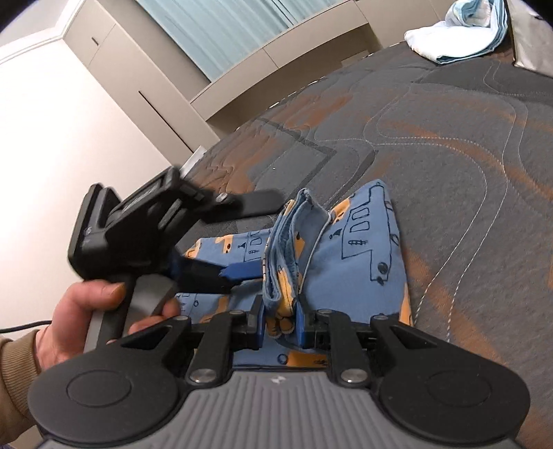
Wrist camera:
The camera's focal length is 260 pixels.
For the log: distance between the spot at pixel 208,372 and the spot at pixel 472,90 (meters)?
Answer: That's roughly 0.497 meters.
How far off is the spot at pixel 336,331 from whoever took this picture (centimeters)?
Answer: 8.2 centimeters from the camera.
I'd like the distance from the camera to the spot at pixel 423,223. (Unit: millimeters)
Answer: It's roughly 205 millimeters from the lens.
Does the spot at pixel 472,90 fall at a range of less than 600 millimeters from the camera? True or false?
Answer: true
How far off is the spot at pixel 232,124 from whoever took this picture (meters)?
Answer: It's roughly 1.928 meters from the lens.
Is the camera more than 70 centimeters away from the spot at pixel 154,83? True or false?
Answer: true
